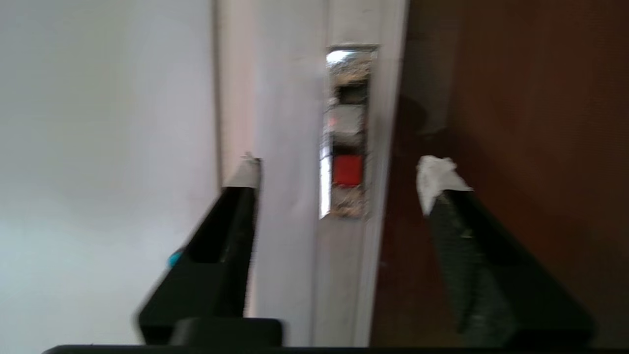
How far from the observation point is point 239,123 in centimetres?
39.3

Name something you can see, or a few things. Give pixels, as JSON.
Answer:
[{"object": "brown glass", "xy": [516, 123]}, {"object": "recessed latch", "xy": [347, 132]}, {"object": "red button", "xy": [348, 169]}]

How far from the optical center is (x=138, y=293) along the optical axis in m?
0.520

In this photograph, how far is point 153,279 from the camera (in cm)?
50.5
